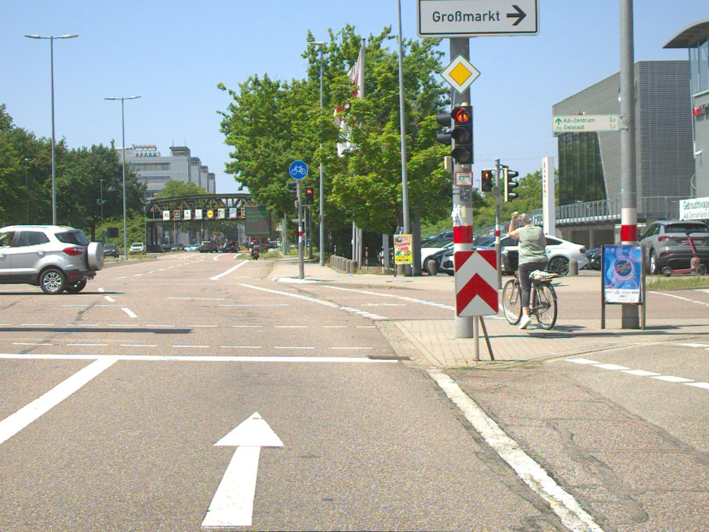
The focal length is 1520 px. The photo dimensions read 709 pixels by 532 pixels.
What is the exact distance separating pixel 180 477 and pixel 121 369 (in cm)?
717

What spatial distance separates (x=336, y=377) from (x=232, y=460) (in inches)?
223

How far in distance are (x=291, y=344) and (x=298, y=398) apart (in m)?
6.17

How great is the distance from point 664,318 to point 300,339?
748 cm

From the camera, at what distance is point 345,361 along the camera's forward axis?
59.0ft

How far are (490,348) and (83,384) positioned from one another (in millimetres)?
6159

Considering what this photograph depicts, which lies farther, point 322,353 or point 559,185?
point 559,185

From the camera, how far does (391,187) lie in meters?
47.4

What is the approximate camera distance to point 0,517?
805 centimetres

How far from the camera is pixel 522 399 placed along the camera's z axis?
14.2 m

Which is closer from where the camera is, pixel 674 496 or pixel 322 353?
pixel 674 496

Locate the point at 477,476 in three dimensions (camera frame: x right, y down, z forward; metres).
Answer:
(0.79, 1.34, 9.73)

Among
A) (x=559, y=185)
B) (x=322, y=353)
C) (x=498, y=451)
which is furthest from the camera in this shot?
(x=559, y=185)

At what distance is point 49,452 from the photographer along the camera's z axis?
413 inches

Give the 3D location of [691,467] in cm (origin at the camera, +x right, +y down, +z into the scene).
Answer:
(230, 137, 1042)

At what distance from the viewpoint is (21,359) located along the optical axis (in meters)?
17.7

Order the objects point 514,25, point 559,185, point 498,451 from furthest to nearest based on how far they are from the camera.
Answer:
point 559,185 > point 514,25 > point 498,451

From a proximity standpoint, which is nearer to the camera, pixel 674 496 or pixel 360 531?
pixel 360 531

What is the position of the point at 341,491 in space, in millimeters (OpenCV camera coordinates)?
(-76, 1342, 9094)

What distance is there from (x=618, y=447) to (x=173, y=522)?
4329mm

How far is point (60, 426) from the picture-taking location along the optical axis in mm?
11837

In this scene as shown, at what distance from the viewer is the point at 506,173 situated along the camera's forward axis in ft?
126

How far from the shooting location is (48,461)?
10.1 meters
